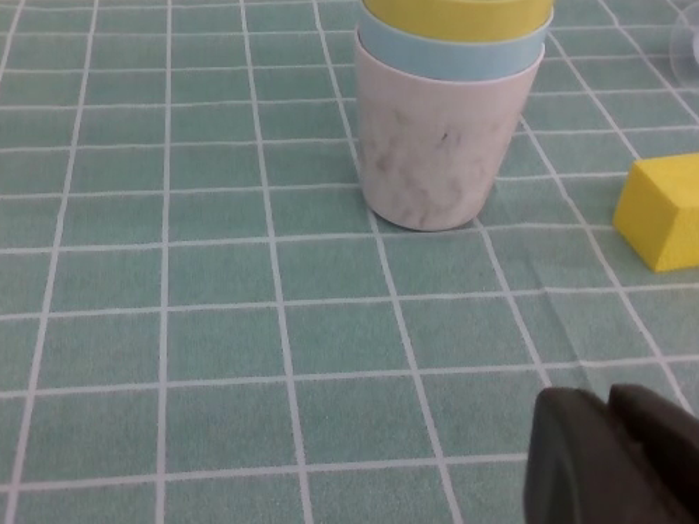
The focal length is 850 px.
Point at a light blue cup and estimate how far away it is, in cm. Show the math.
Pixel: (455, 62)
Edge pixels: (359, 34), (540, 50)
Size in pixels = sqrt((540 - 359)^2 + (50 - 34)^2) = 182 px
True size ≈ 7.3 cm
Distance = focal length * true size / size in pixels = 850 * 7.3 / 182 = 34.1 cm
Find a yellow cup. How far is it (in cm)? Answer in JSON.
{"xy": [439, 17], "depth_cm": 32.2}
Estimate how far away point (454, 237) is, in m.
0.403
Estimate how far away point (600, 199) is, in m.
0.430
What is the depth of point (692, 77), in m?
0.522
